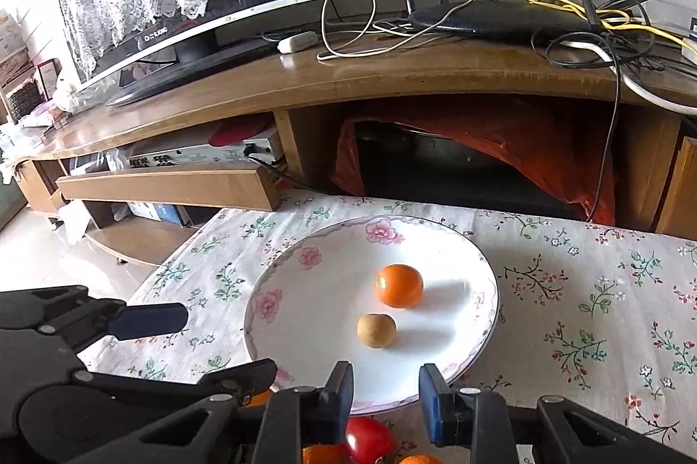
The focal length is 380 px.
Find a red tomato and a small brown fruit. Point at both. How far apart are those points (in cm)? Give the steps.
Red tomato: pixel (368, 440), depth ≈ 20.4 cm
Small brown fruit: pixel (376, 330), depth ≈ 25.8 cm
Offset across the image ≈ 5.7 cm
Depth offset = 25.8 − 20.4 = 5.4 cm
Total distance = √(offset across the image² + depth offset²) = √(5.7² + 5.4²) = 7.9 cm
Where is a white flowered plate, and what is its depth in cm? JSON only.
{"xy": [304, 316], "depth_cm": 29.4}
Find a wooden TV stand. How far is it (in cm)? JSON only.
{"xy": [432, 80], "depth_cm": 29.8}
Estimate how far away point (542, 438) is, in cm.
8.0
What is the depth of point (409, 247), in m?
0.322
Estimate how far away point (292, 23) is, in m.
0.648
